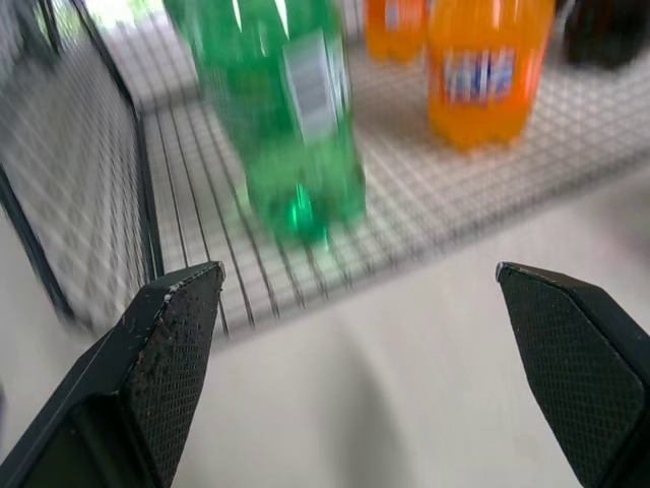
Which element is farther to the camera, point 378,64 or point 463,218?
point 378,64

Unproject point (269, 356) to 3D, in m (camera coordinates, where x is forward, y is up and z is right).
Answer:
(0.171, -0.047, -0.024)

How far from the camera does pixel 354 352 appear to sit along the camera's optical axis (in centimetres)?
16.7

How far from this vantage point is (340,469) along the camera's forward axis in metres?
0.138

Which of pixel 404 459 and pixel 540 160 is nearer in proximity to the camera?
pixel 404 459

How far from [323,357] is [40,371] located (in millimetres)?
132

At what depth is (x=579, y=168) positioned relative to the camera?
22.2 cm

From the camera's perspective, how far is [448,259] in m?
0.193

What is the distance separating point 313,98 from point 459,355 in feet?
0.389

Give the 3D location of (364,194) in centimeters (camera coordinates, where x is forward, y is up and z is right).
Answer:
(22.3, 2.8, 2.2)

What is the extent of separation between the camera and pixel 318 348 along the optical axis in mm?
171

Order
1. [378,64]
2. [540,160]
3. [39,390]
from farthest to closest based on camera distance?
1. [378,64]
2. [540,160]
3. [39,390]

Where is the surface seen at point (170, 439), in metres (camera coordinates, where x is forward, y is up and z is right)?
(0.068, -0.033, -0.026)

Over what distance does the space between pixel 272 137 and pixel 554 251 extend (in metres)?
0.140

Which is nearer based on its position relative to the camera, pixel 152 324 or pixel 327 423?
pixel 152 324

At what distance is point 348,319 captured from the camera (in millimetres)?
179

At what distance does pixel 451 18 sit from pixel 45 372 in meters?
0.258

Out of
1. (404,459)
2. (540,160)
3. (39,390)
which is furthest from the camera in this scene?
(540,160)

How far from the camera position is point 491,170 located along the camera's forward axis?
23.4 cm

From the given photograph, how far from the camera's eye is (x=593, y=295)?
72mm

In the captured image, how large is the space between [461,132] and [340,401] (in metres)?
0.171

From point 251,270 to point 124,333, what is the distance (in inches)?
5.68

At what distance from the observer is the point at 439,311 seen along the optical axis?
0.573 ft
